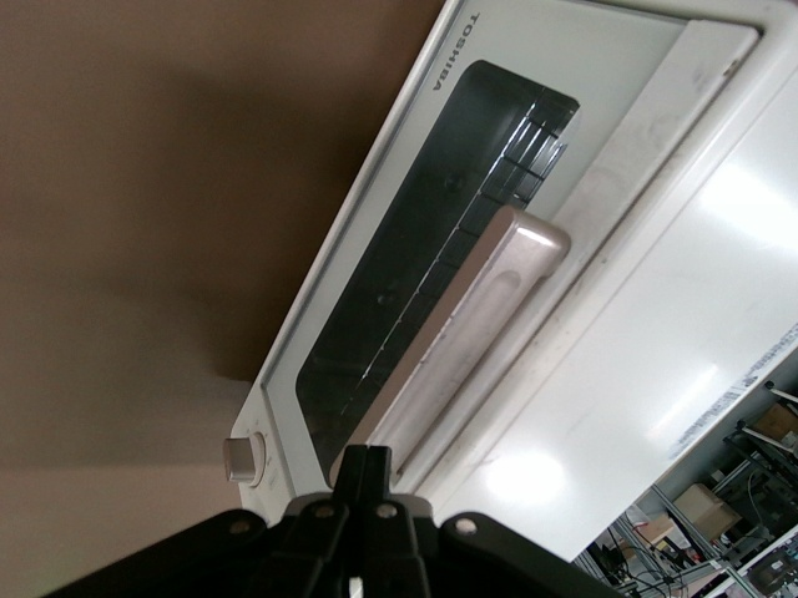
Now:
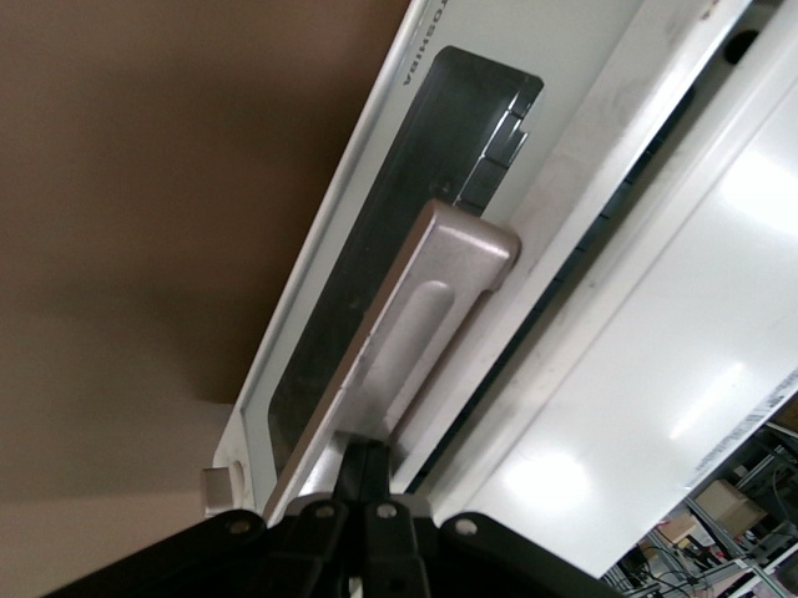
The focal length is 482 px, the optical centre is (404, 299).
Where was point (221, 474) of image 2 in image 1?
[242, 443]
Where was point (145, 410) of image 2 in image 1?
[170, 384]
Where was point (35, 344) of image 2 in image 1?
[78, 316]
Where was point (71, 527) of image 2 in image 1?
[92, 494]
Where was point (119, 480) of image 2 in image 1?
[139, 450]
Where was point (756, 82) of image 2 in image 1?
[734, 110]
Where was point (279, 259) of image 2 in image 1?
[303, 246]
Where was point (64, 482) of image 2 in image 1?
[90, 449]
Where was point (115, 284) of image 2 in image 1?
[154, 263]
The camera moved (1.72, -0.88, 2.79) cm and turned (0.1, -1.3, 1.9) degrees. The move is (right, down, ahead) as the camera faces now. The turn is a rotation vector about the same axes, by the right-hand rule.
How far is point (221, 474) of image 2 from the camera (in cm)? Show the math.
Same point in image 1: (242, 443)
Lens distortion: small
Without the rotation = (242, 443) rotated by (-0.1, 1.3, -1.9) degrees = (259, 448)
Shift in x = 259 − 221 = 38 px
Pixels from centre = 259 − 404 = -145 px
Depth = (focal length × move right − pixels from centre × move ahead) ÷ shift = (482 × 1.72 − (-145) × 2.79) ÷ 38 = (829.04 − (-404.55)) ÷ 38 = 1233.59 ÷ 38 = 32.5 cm
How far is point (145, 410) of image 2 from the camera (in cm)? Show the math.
Same point in image 1: (170, 384)
Lens distortion: small
Without the rotation = (170, 384) rotated by (-0.1, 1.3, -1.9) degrees = (186, 391)
Shift in x = 186 − 145 = 41 px
Pixels from centre = 186 − 404 = -218 px
Depth = (focal length × move right − pixels from centre × move ahead) ÷ shift = (482 × 1.72 − (-218) × 2.79) ÷ 41 = (829.04 − (-608.22)) ÷ 41 = 1437.26 ÷ 41 = 35.1 cm
